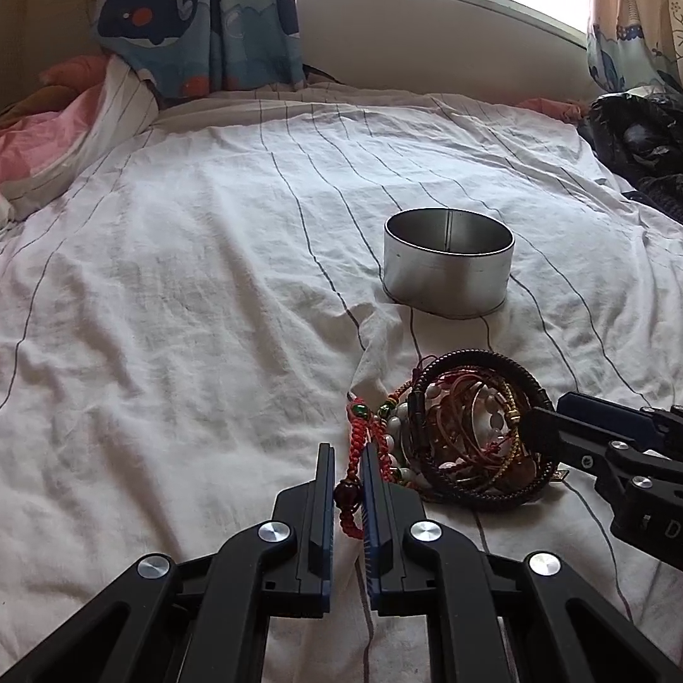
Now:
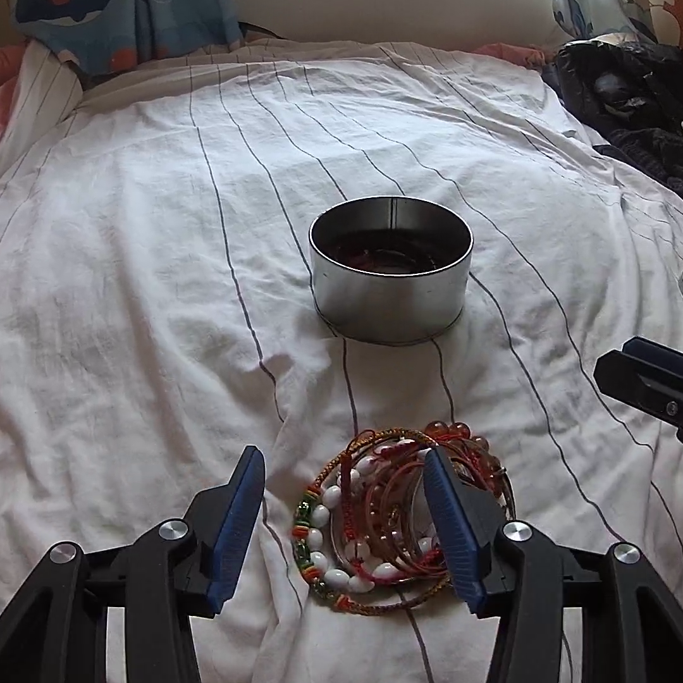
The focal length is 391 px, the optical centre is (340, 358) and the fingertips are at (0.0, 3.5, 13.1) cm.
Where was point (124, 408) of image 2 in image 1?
[224, 335]
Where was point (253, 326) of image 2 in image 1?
[337, 290]
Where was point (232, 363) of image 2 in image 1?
[322, 311]
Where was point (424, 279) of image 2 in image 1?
[478, 260]
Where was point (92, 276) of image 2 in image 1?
[191, 245]
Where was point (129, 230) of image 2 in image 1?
[226, 216]
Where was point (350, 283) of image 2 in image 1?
[418, 263]
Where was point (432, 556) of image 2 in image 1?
[496, 444]
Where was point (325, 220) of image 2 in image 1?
[396, 220]
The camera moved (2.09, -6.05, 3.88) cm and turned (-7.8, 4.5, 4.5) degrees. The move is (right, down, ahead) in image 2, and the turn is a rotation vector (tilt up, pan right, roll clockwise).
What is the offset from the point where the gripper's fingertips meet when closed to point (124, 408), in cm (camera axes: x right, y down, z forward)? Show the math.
In image 1: (224, 335)
Lens distortion: large, but it has little effect on this depth
Corrected for the turn = (224, 335) rotated by (7.8, -4.5, -4.5) degrees = (184, 290)
Shift in y = 290 − 408 = -118 px
Pixels from centre = 290 − 358 = -68 px
Depth = (focal length × move down − pixels from centre × move ahead) / shift = (391 × (-6.05) − (-68) × 3.88) / (-118) = (-2365.55 − (-263.84)) / (-118) = -2101.71 / (-118) = 17.8 cm
Right of the camera ≈ -11.1 cm
Down from the camera ≈ 2.6 cm
From the fingertips = (right, down, depth) − fingertips = (-11.1, 2.6, 17.8) − (0.0, 3.5, 13.1) = (-11.1, -0.9, 4.7) cm
If I closed now, would that point be between the fingertips? no
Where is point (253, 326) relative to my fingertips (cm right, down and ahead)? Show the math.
In image 1: (337, 290)
Lens distortion: small
Corrected for the turn = (337, 290) rotated by (7.8, -4.5, -4.5) degrees = (298, 235)
Shift in y = 235 − 326 = -91 px
Pixels from centre = 235 − 358 = -123 px
Depth = (focal length × move down − pixels from centre × move ahead) / shift = (391 × (-6.05) − (-123) × 3.88) / (-91) = (-2365.55 − (-477.24)) / (-91) = -1888.31 / (-91) = 20.8 cm
Right of the camera = (x − centre x) × depth / focal length = (253 − 340) × 20.8 / 391 = -4.6 cm
Down from the camera = (y − centre y) × depth / focal length = (326 − 358) × 20.8 / 391 = -1.7 cm
From the fingertips = (right, down, depth) − fingertips = (-4.6, -1.7, 20.8) − (0.0, 3.5, 13.1) = (-4.6, -5.2, 7.7) cm
If I closed now, would that point be between the fingertips? no
